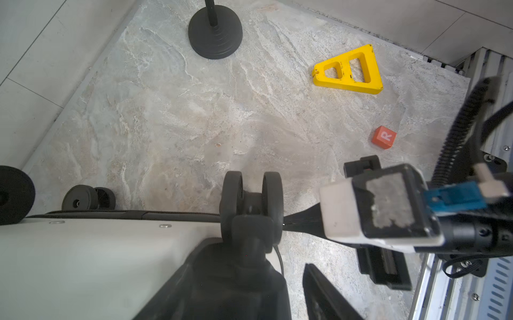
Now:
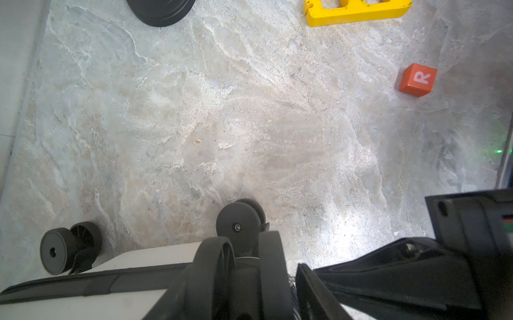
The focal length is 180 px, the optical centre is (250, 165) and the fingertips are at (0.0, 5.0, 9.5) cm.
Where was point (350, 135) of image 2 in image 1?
[334, 165]
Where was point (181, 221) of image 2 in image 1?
[190, 204]
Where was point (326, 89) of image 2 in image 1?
[321, 129]
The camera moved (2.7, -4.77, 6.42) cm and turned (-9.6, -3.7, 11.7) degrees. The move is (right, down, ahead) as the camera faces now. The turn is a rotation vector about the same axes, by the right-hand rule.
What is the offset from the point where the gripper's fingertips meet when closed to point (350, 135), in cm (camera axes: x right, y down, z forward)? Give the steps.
Same point in image 1: (334, 165)
Lens distortion: small, but non-square pixels can throw off triangulation
Depth by eye ≈ 24.8 cm
Right of the camera ≈ 13.9 cm
Down from the camera ≈ -3.8 cm
Offset = (right, down, depth) − fingertips = (13.9, -3.8, 24.8) − (0.0, 5.0, 9.5) = (13.9, -8.8, 15.3) cm
Between the fingers? no
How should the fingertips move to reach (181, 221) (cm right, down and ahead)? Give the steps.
Same point in image 1: (190, 204)
Lens distortion: small
With the camera's turn undone = (190, 204) rotated by (9.6, 3.7, -11.7) degrees = (210, 183)
Disparity in y = 183 − 221 = -38 px
Pixels from centre = 183 − 165 = 18 px
Depth = (focal length × move down − pixels from centre × move ahead) ÷ disparity = (180 × (-4.77) − 18 × 6.42) ÷ (-38) = (-858.6 − 115.56) ÷ (-38) = -974.16 ÷ (-38) = 25.6 cm
Right of the camera ≈ -10.0 cm
Down from the camera ≈ 7.5 cm
Offset = (right, down, depth) − fingertips = (-10.0, 7.5, 25.6) − (0.0, 5.0, 9.5) = (-10.0, 2.5, 16.1) cm
Between the fingers? no
